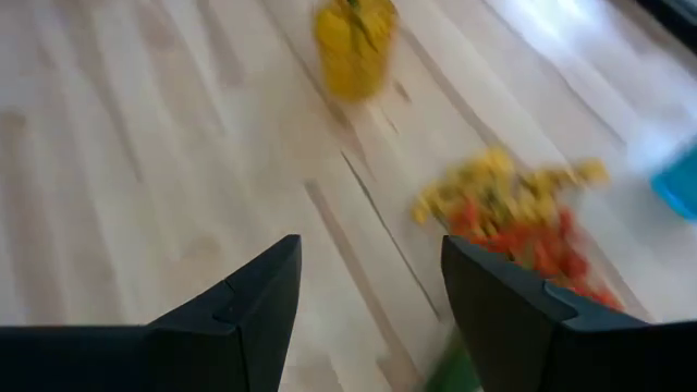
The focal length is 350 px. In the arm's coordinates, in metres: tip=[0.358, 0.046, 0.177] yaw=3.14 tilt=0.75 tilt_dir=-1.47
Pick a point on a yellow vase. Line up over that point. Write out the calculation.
Yellow vase: pixel (354, 22)
Where the gripper would land: (383, 303)
Offset right in the picture ≈ -0.014 m
Offset up in the picture ≈ 0.209 m
Picture right, in the arm's axes = (cos(yaw), sin(yaw)) = (cos(3.14), sin(3.14)) = (-1.000, 0.002)
Picture up, in the arm's axes = (-sin(yaw), cos(yaw)) = (-0.002, -1.000)
Move = offset right × picture right + offset up × picture up = -0.014 × (-1.000, 0.002) + 0.209 × (-0.002, -1.000) = (0.014, -0.209) m
Target = tip + move = (0.358, 0.046) + (0.014, -0.209) = (0.372, -0.163) m
Length of the move = √(0.014² + (-0.209)²) = 0.209 m
Lined up before moving (within 0.02 m)? 0.209 ≥ 0.02, so no
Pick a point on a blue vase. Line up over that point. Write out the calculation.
Blue vase: pixel (673, 183)
Where the gripper would land: (383, 303)
Offset right in the picture ≈ 0.232 m
Offset up in the picture ≈ 0.086 m
Picture right, in the arm's axes = (cos(yaw), sin(yaw)) = (cos(3.14), sin(3.14)) = (-1.000, 0.002)
Picture up, in the arm's axes = (-sin(yaw), cos(yaw)) = (-0.002, -1.000)
Move = offset right × picture right + offset up × picture up = 0.232 × (-1.000, 0.002) + 0.086 × (-0.002, -1.000) = (-0.232, -0.086) m
Target = tip + move = (0.358, 0.046) + (-0.232, -0.086) = (0.126, -0.040) m
Length of the move = √((-0.232)² + (-0.086)²) = 0.247 m
Lined up before moving (within 0.02 m)? 0.247 ≥ 0.02, so no
